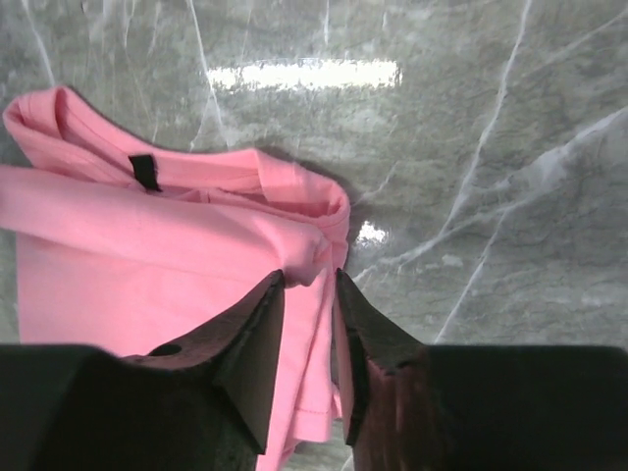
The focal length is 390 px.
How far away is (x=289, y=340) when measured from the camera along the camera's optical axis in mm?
202

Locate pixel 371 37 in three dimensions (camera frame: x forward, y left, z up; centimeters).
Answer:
(15.7, -2.0, 8.0)

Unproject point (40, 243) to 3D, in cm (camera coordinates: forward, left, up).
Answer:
(24.5, 18.1, -0.6)

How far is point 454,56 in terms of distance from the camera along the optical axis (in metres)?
0.148

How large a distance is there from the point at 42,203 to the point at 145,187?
0.054 m

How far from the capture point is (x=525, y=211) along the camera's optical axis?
15.9 cm

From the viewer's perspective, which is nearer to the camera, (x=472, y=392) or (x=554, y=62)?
(x=472, y=392)

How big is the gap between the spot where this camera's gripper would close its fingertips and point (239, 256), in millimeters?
41

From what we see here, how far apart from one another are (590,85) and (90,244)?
23.5cm

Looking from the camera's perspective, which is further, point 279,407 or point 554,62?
point 279,407

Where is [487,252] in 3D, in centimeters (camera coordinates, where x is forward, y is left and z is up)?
(17.0, -7.3, -0.8)

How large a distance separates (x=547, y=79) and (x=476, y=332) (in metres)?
0.113

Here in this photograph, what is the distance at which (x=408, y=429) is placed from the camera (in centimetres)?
4.0

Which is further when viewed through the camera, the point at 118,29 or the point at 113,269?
the point at 113,269

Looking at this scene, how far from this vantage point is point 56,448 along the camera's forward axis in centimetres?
3.1

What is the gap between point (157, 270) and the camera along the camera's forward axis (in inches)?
8.60

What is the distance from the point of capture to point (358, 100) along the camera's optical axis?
167 mm

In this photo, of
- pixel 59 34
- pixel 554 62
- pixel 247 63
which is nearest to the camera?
pixel 554 62

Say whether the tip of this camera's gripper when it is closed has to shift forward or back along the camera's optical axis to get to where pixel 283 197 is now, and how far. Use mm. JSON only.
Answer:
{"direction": "forward", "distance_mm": 35}

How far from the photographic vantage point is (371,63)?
16.0 centimetres

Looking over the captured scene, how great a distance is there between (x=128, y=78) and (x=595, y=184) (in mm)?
226

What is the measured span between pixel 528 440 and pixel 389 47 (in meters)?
0.156

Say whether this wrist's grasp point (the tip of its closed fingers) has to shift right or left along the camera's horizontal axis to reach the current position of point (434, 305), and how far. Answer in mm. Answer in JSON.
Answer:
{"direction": "right", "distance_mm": 60}

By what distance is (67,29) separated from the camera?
208mm

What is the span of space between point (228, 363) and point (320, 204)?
120 millimetres

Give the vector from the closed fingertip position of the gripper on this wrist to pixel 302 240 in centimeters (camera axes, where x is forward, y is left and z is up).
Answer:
(1.1, 0.3, 1.6)

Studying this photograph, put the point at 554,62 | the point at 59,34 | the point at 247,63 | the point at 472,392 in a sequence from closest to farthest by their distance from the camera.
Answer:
the point at 472,392
the point at 554,62
the point at 247,63
the point at 59,34
